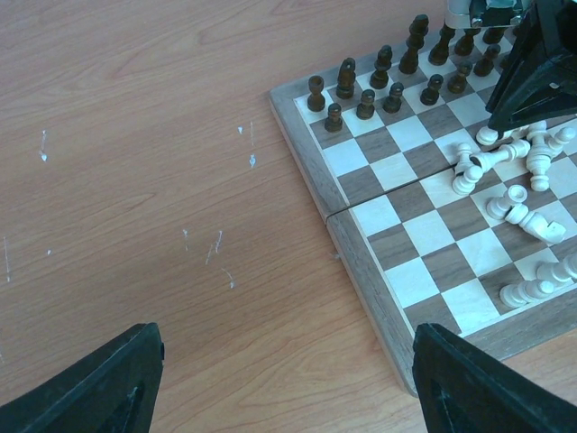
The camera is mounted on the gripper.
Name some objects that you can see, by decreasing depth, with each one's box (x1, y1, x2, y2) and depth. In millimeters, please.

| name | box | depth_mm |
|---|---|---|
| dark brown chess piece | [398, 14, 429, 75] | 326 |
| dark brown chess piece | [370, 45, 392, 89] | 322 |
| dark brown chess piece | [307, 76, 325, 112] | 318 |
| dark brown chess piece | [447, 60, 472, 94] | 314 |
| dark brown chess piece | [356, 89, 375, 120] | 310 |
| dark brown chess piece | [383, 82, 404, 114] | 310 |
| dark brown chess piece | [325, 103, 343, 133] | 306 |
| dark brown chess piece | [336, 58, 356, 99] | 302 |
| white chess piece | [454, 143, 472, 174] | 284 |
| white chess piece | [470, 140, 531, 173] | 280 |
| white chess piece | [527, 121, 552, 191] | 275 |
| white chess piece | [453, 165, 483, 196] | 274 |
| wooden chess board | [270, 29, 577, 394] | 270 |
| white chess piece | [486, 185, 528, 220] | 266 |
| white chess piece | [505, 204, 566, 244] | 254 |
| white chess piece | [499, 280, 554, 309] | 244 |
| white chess piece | [536, 253, 577, 287] | 238 |

